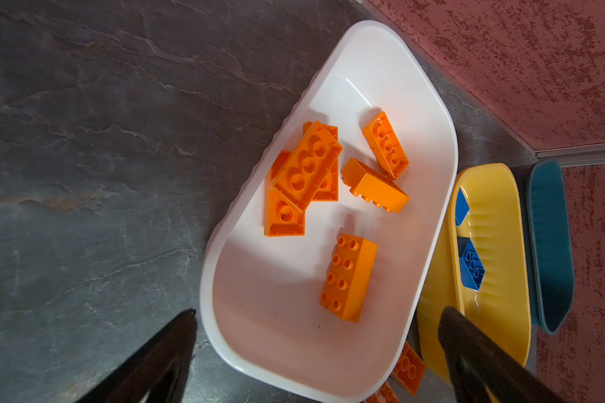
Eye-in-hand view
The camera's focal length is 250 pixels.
The off-center distance of the orange brick @ 380,133 from the gripper centerline is 7.1 cm right.
Moving straight along its axis, the tool tip reaches the level of the yellow tub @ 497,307 after 17.4 cm.
In the gripper frame, the vertical correction needed to align with the orange brick @ 380,133 is 1.1 cm up.
Laterally, the orange lego @ 343,294 lies away from the gripper tips by 2.4 cm right.
Laterally, the white container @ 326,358 lies away from the gripper tips by 0.8 cm right.
Counting only the direction the gripper points, the orange brick @ 380,133 is ahead of the jaw tips by 19.8 cm.
Measured left/right from the fingertips, the yellow tub sits 25.8 cm right.
